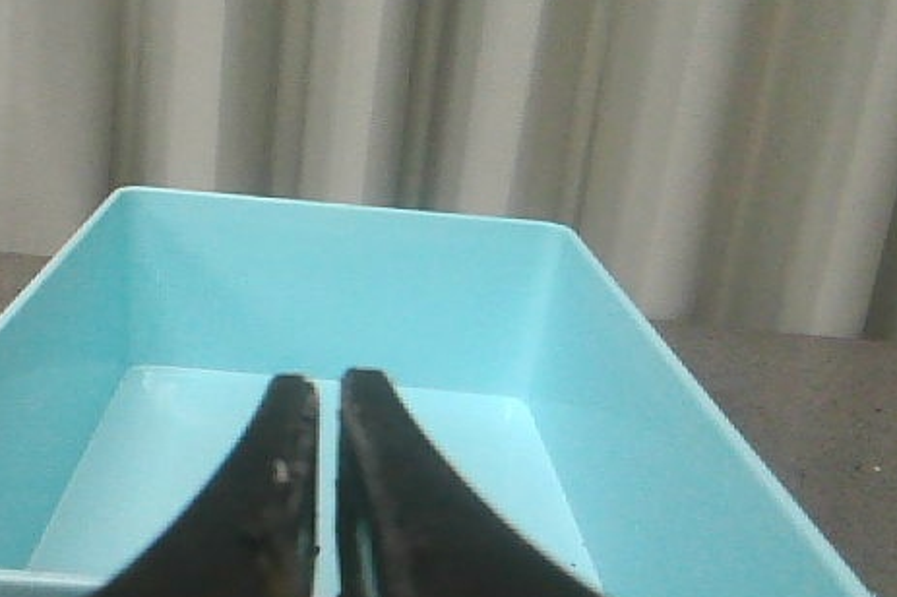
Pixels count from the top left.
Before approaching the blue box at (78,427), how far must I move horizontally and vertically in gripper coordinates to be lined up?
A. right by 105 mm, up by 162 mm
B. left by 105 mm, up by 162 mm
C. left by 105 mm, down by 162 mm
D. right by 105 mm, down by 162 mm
C. left by 105 mm, down by 162 mm
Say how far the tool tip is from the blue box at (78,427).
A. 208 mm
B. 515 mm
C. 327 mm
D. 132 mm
C. 327 mm
